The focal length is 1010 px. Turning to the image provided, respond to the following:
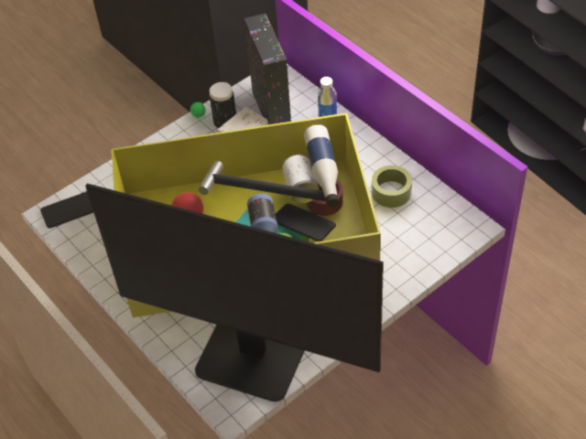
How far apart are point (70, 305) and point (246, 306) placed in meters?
1.271

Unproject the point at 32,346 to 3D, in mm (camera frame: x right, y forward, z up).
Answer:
(-692, 2689, -337)

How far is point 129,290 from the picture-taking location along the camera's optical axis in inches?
89.16

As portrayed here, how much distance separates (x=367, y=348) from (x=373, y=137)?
822 millimetres

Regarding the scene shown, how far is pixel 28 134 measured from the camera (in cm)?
374.5

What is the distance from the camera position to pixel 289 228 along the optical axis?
2.452m

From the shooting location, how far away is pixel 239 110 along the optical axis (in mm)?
2836

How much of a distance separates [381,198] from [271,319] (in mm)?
573

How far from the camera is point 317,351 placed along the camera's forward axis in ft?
7.108

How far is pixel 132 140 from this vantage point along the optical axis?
369.9 centimetres

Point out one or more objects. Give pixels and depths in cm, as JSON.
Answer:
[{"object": "jar", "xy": [222, 103], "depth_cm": 270.6}, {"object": "hammer", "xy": [255, 185], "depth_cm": 248.7}]

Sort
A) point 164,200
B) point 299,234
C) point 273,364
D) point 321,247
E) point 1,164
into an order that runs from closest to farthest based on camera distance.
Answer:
1. point 321,247
2. point 273,364
3. point 299,234
4. point 164,200
5. point 1,164

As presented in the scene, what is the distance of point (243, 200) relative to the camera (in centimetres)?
261.8

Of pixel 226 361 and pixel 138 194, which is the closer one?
pixel 226 361

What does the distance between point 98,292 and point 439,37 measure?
2.046 meters

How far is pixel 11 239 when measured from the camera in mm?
3430

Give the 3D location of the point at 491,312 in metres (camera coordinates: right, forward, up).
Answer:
(0.553, 2.823, -0.259)

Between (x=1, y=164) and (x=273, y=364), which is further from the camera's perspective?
(x=1, y=164)
